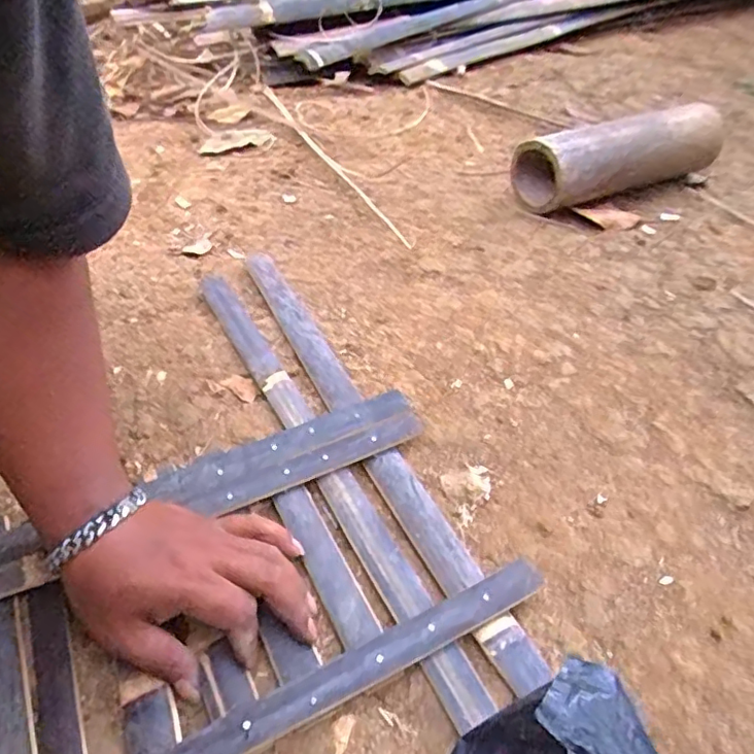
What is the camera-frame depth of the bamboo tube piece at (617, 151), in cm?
80.4
